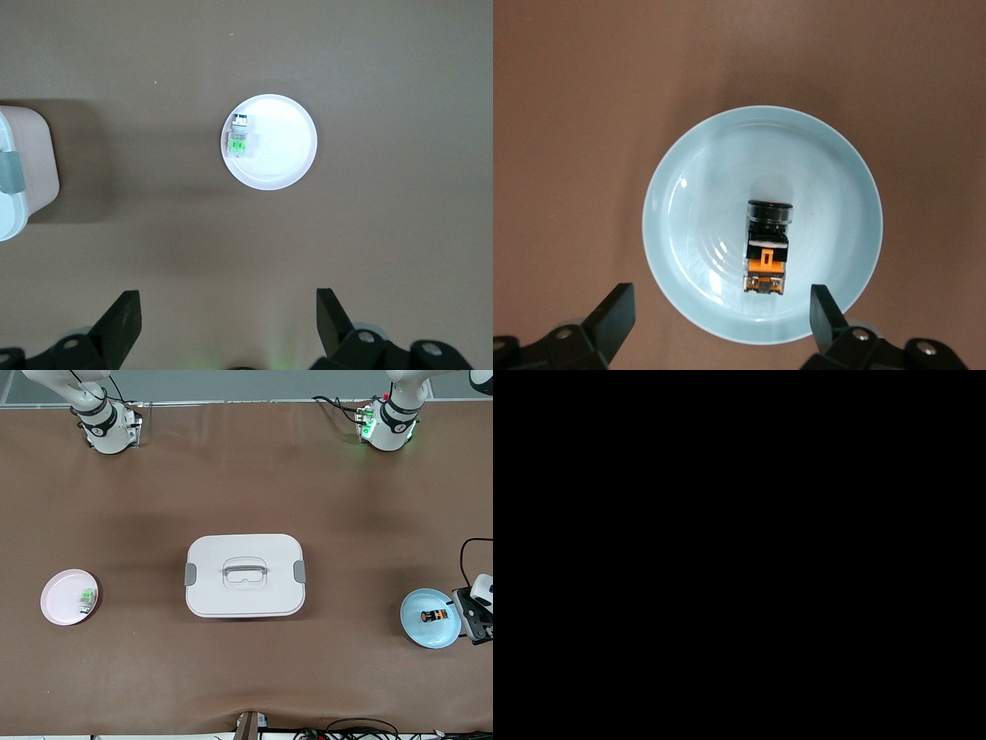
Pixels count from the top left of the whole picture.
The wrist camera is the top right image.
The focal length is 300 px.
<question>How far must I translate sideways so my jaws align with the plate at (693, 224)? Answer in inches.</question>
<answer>For the plate at (693, 224): 1.2 in left.</answer>
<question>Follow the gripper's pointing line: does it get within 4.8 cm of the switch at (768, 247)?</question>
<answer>Yes</answer>
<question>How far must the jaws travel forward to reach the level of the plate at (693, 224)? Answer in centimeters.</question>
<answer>The plate at (693, 224) is 8.3 cm ahead.</answer>
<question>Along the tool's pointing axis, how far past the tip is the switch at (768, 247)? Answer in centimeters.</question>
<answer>5.1 cm.</answer>
